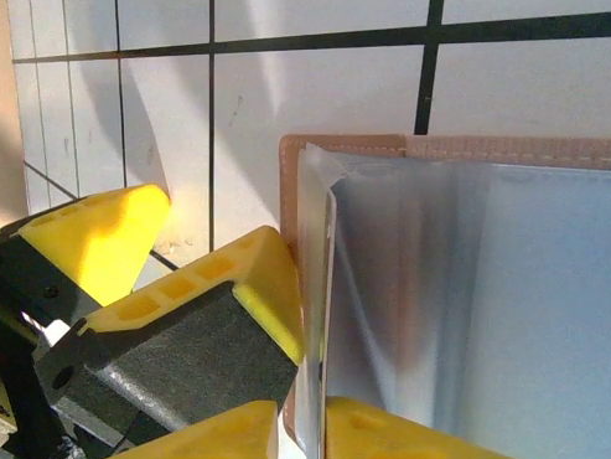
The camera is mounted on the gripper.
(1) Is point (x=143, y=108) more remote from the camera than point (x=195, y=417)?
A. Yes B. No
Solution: A
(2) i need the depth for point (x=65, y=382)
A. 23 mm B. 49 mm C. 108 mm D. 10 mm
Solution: C
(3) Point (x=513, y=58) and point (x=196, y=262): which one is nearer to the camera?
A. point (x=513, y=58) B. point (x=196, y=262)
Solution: A
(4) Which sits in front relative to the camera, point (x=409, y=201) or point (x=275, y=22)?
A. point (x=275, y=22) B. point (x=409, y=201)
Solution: B
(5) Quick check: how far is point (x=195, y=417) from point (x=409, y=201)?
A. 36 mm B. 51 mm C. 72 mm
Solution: C
